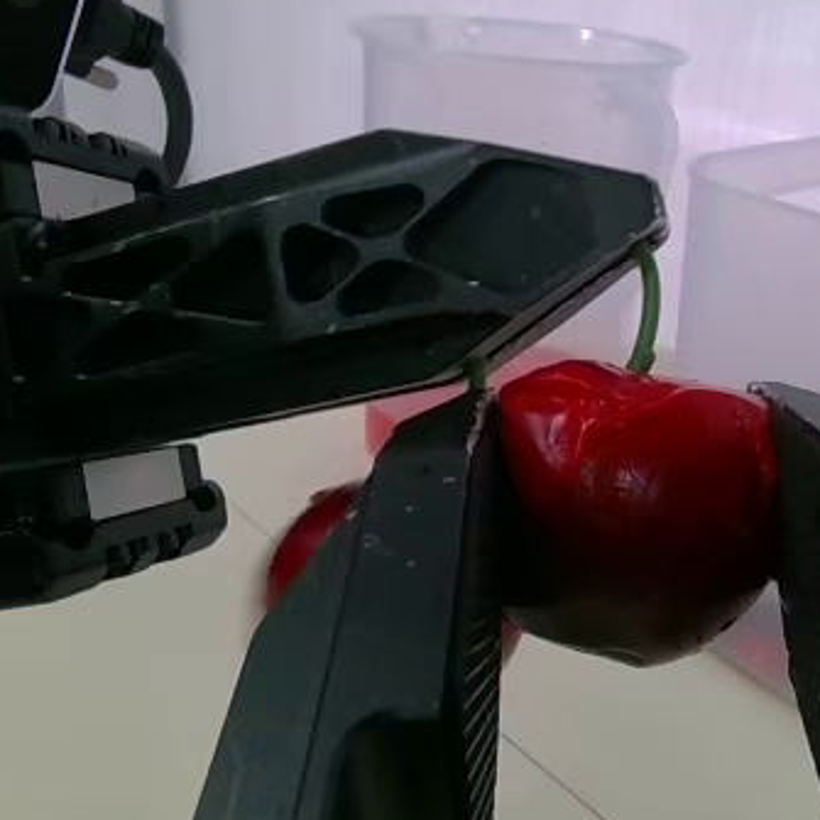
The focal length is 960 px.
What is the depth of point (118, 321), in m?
0.10
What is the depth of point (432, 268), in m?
0.10
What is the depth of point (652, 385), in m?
0.09
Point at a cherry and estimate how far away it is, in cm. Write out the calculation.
Pixel: (637, 500)
Endpoints: (637, 375), (637, 662)
Span in pixels = 662 - 375 = 287 px
Real span ≈ 2.6 cm
Depth = focal length × real span / span in pixels = 960 × 2.6 / 287 = 8.7 cm
